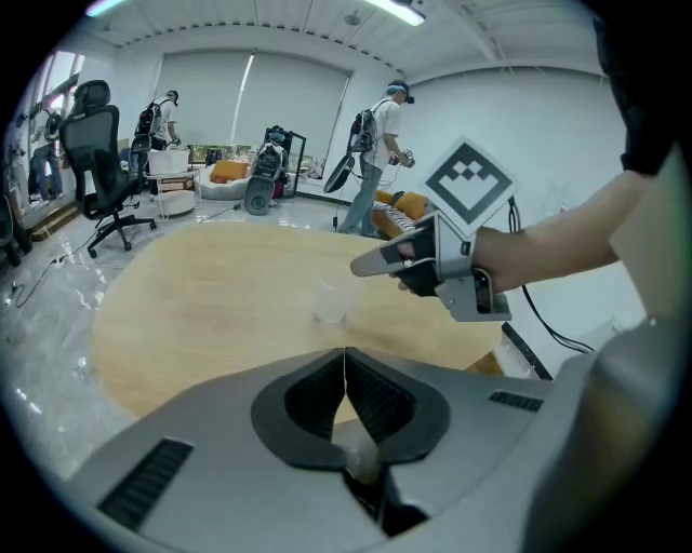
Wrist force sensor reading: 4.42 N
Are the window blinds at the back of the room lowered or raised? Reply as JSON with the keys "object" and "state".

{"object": "window blinds", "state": "lowered"}

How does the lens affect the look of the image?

Strong fisheye distortion with dark corners

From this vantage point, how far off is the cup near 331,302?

21.5 centimetres or so.

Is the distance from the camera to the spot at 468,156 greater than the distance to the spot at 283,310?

No

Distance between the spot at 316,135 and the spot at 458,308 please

Roughly 343.9 centimetres.

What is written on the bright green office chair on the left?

The office chair is black, not green, and no writing is visible on it.

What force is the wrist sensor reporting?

The wrist sensor is reporting a force of 4.42 N.

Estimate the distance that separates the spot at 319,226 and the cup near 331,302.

My estimate is 179.8 centimetres.

